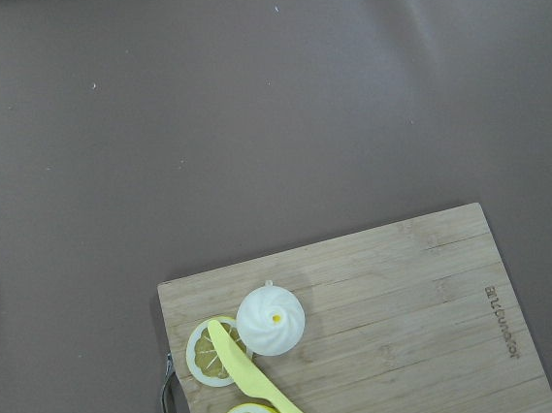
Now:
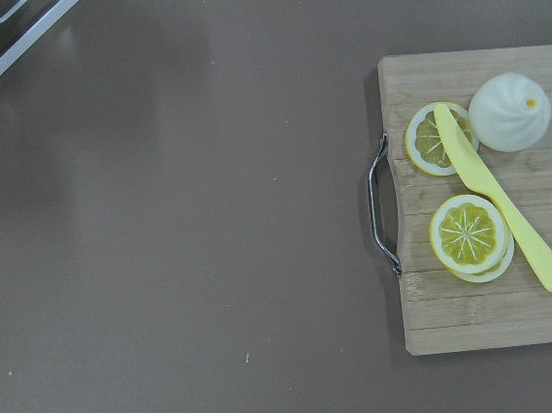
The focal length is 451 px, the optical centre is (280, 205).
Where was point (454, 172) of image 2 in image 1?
[233, 381]
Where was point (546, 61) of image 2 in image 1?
[303, 261]
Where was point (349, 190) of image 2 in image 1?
[146, 412]
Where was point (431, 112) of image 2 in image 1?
[205, 329]
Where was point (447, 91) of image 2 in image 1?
[221, 305]
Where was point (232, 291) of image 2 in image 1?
out of view
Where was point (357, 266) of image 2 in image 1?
out of view
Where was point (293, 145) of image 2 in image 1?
[88, 379]
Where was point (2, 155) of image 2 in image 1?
out of view
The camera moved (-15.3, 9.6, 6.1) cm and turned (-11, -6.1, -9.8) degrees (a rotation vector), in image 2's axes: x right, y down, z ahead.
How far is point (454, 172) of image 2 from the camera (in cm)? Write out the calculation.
Match in image 1: (233, 381)
Lens distortion: small
Without the rotation = (233, 381) rotated by (11, 6.1, 9.8) degrees = (262, 281)
Parallax in x = 262 - 454 = -192 px
Pixels from centre = 262 - 280 = -18 px
Depth = (focal length × move right - pixels from centre × move ahead) / parallax = (451 × (-15.3) - (-18) × 6.1) / (-192) = (-6900.3 - (-109.8)) / (-192) = -6790.5 / (-192) = 35.4 cm
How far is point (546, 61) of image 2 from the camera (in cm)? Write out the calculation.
Match in image 1: (303, 261)
Lens distortion: small
Without the rotation = (303, 261) rotated by (11, 6.1, 9.8) degrees = (349, 182)
Parallax in x = 349 - 546 = -197 px
Pixels from centre = 349 - 280 = 69 px
Depth = (focal length × move right - pixels from centre × move ahead) / parallax = (451 × (-15.3) - 69 × 6.1) / (-197) = (-6900.3 - 420.9) / (-197) = -7321.2 / (-197) = 37.2 cm
